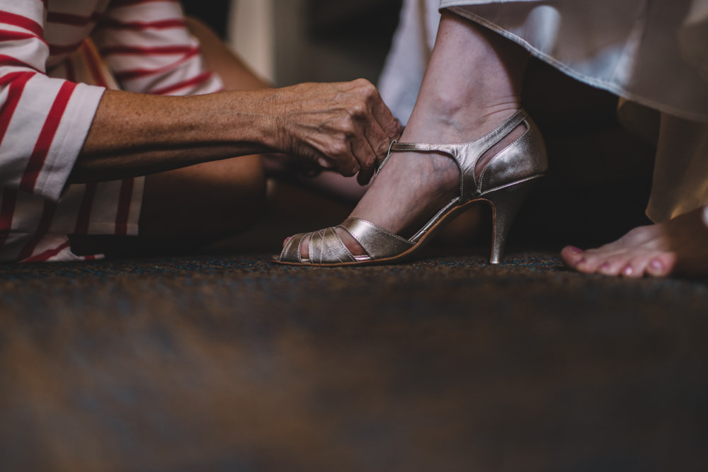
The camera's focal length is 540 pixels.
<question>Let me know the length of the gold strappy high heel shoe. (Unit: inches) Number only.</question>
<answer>9.1</answer>
